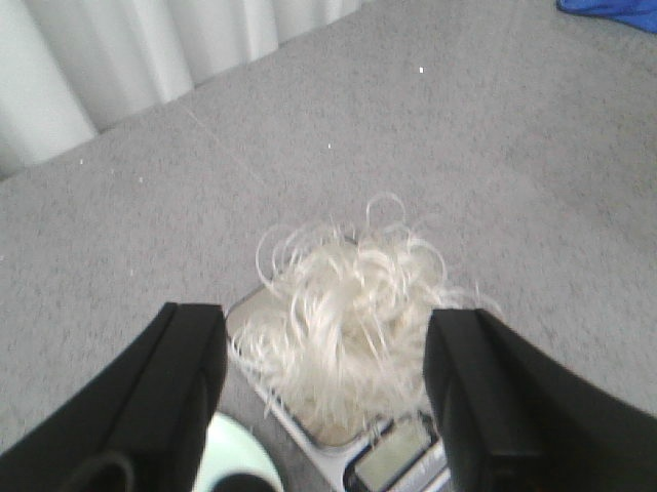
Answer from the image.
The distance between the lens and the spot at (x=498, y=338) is 9.6 centimetres.
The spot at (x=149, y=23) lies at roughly 54.9 centimetres from the camera.
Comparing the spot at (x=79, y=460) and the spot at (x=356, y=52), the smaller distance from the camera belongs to the spot at (x=79, y=460).
